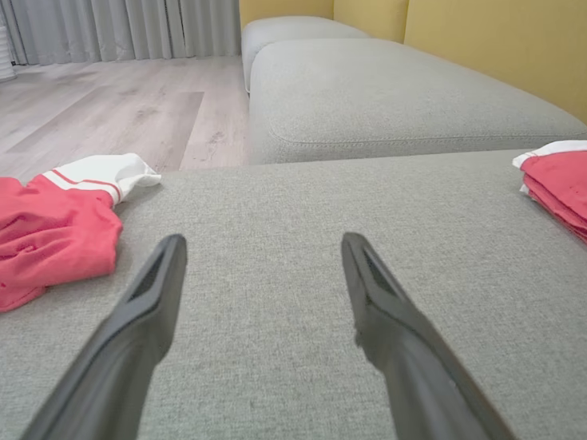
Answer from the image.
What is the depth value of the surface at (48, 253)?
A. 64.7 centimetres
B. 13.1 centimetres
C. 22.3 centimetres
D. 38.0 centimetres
C
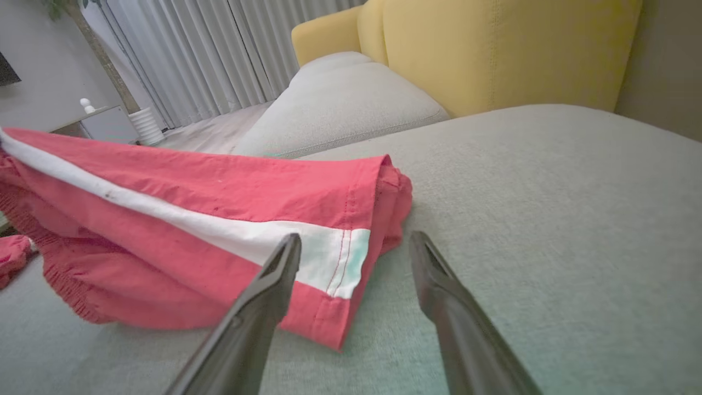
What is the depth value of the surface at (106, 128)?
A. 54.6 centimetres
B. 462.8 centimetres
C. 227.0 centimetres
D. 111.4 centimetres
C
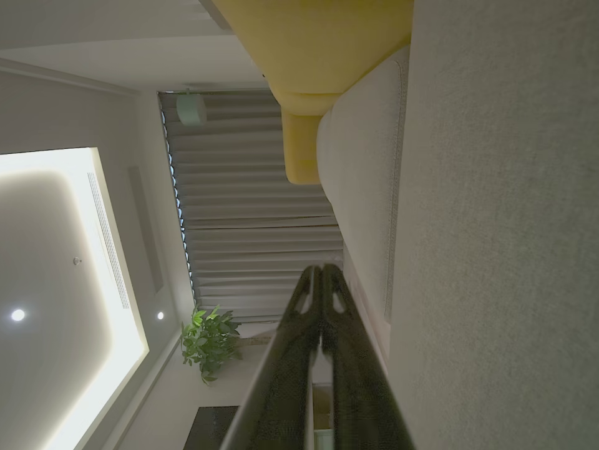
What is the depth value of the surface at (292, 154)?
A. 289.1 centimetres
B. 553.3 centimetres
A
